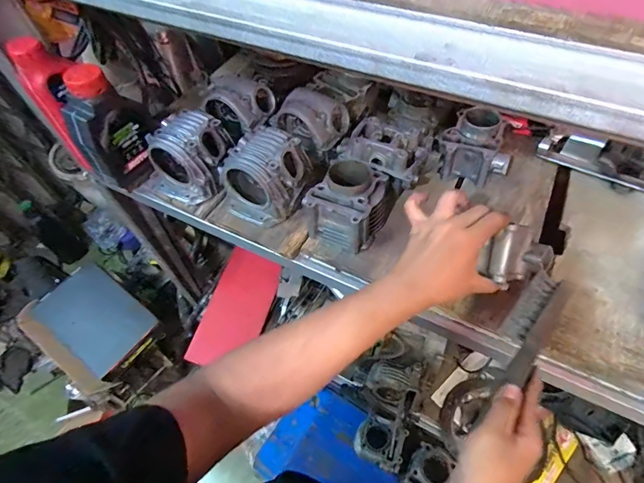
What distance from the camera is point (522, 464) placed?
346 millimetres

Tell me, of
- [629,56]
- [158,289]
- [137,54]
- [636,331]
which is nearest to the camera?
[629,56]

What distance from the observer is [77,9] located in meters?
0.583

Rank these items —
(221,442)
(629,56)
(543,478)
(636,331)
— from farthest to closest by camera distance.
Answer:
1. (543,478)
2. (636,331)
3. (221,442)
4. (629,56)

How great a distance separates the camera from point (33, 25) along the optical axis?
1.949 feet

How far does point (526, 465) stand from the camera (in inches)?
13.62

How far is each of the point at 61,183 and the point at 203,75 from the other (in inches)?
63.17

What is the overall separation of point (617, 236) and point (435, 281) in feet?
1.257

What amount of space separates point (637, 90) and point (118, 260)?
6.780 ft

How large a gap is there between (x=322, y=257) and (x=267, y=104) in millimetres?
338

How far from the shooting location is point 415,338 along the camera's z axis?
890 millimetres

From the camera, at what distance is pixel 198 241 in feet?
3.922

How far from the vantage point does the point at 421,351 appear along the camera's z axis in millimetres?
877

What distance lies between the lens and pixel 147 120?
2.172 ft

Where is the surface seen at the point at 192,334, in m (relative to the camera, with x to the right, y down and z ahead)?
(-0.371, 0.270, 1.122)

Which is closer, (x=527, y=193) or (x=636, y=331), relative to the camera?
(x=636, y=331)

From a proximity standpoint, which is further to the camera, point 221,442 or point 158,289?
point 158,289

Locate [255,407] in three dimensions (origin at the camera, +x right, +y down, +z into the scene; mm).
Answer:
(-67, 170, 395)

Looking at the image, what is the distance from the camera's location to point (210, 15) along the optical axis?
0.995 ft

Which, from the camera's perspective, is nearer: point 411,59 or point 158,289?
point 411,59

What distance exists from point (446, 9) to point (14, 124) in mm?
2224

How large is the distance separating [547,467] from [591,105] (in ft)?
3.208

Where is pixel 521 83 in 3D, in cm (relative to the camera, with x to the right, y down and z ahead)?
(12.0, -9.4, 22.5)
